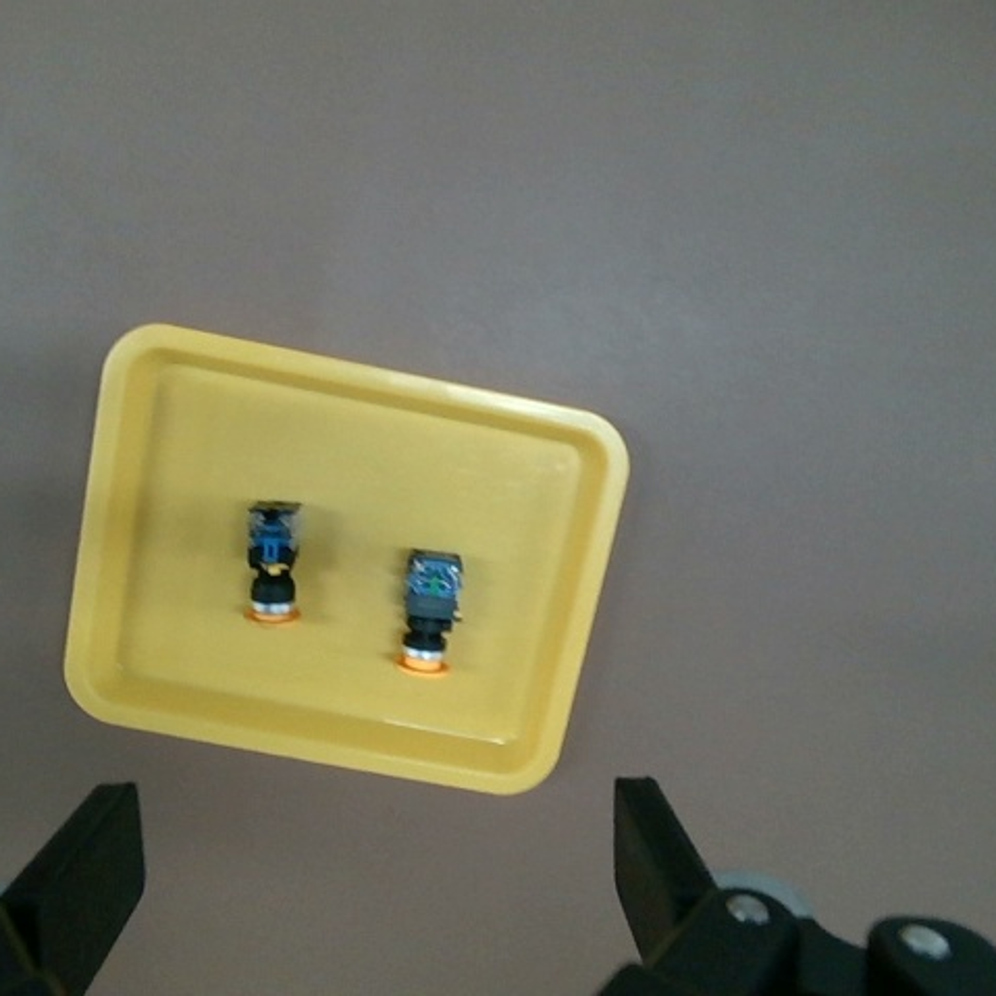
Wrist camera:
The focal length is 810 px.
How wide does the yellow tray @ [167, 591] measure? -> About 332 millimetres
